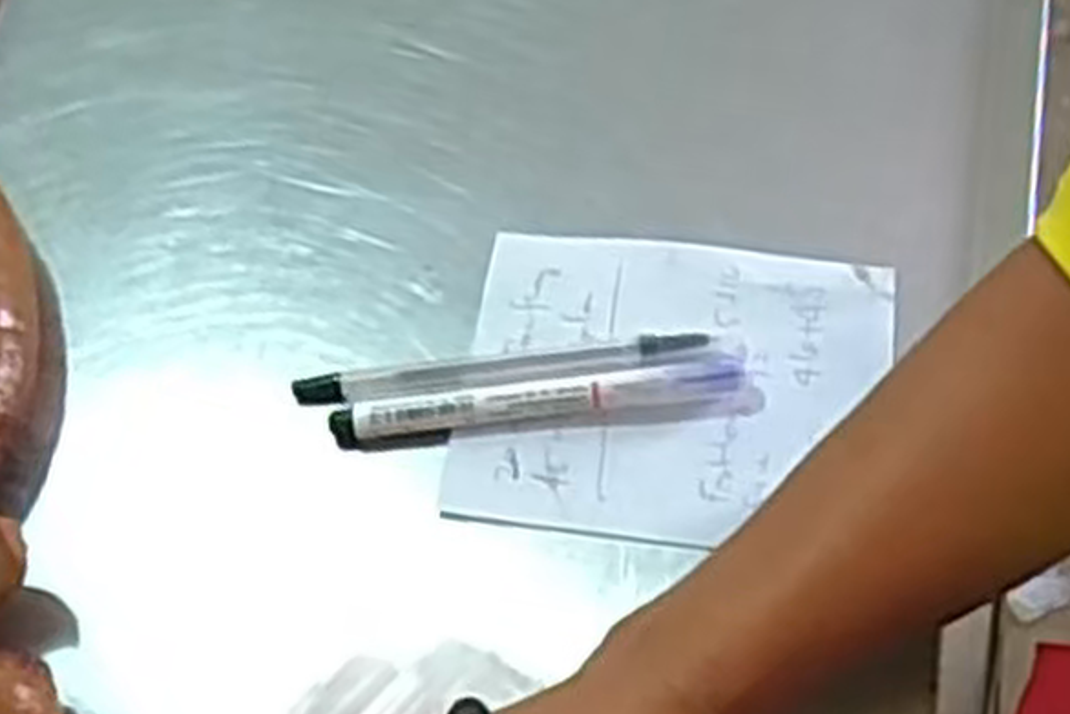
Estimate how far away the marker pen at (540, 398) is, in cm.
46.3
